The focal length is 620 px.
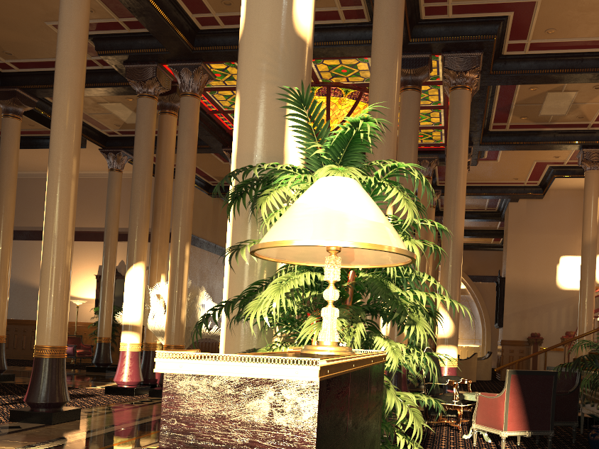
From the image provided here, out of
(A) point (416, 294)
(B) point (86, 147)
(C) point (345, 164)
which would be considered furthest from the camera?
(B) point (86, 147)

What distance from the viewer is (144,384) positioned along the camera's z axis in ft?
37.9

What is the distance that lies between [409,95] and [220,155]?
8.71m

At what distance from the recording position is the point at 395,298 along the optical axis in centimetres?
225

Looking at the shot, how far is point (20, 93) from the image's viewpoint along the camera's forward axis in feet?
44.2

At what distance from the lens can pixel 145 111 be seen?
11.8m

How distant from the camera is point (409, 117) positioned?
34.6 ft

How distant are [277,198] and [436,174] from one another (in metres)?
17.0

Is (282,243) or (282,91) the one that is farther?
(282,91)

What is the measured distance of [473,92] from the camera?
446 inches

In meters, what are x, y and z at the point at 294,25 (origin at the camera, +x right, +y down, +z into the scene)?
(-0.03, -0.89, 3.00)

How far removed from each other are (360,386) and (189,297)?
10713mm

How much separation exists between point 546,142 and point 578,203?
20.7 ft

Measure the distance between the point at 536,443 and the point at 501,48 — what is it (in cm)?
682

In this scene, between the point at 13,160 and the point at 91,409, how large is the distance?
22.0 feet

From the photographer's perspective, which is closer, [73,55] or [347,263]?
[347,263]

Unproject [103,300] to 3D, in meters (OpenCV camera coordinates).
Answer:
(-5.11, 2.03, 16.60)

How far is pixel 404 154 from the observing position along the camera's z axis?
1044cm

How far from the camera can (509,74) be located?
36.5 ft

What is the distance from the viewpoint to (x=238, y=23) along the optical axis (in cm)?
1075

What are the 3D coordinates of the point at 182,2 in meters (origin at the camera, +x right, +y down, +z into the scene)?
(-1.82, -3.33, 10.26)

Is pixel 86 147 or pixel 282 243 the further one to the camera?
pixel 86 147

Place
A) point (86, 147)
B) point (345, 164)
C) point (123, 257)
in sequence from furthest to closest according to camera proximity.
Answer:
point (123, 257)
point (86, 147)
point (345, 164)
